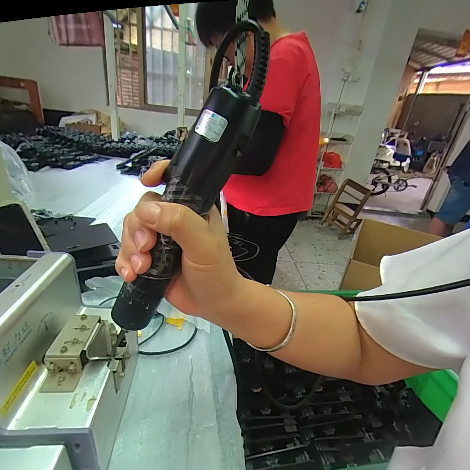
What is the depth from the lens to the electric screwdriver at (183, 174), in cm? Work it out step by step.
Opposite edges: (263, 29), (130, 331)
Actual span across the view ≈ 24.8 cm
Span in the image = √((263 − 130)² + (331 − 29)²) = 330 px
Focal length ≈ 260 px
Depth = focal length × actual span / span in the image = 260 × 24.8 / 330 = 19.5 cm
